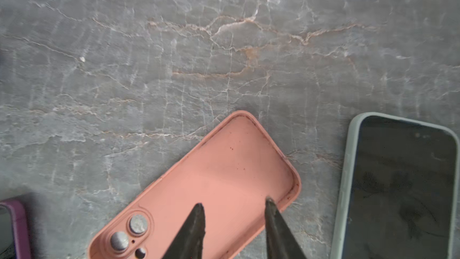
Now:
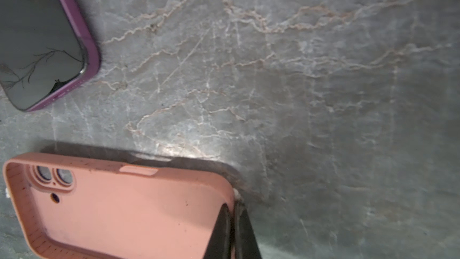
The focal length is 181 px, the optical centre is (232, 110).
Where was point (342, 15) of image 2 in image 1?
out of view
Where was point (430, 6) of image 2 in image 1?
out of view
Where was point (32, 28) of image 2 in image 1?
out of view
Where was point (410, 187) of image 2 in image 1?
out of view
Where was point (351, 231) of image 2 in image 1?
out of view
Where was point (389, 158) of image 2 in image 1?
out of view
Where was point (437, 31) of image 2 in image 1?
out of view
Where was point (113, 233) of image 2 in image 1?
out of view
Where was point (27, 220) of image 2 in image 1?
out of view
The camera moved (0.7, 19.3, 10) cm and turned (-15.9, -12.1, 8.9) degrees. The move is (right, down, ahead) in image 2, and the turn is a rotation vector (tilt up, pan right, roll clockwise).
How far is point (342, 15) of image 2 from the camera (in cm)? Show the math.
Match in image 1: out of view, so can't triangulate
Estimated depth ≈ 7.1 cm
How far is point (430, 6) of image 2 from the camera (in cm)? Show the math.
Match in image 1: out of view, so can't triangulate
Estimated depth ≈ 6.5 cm
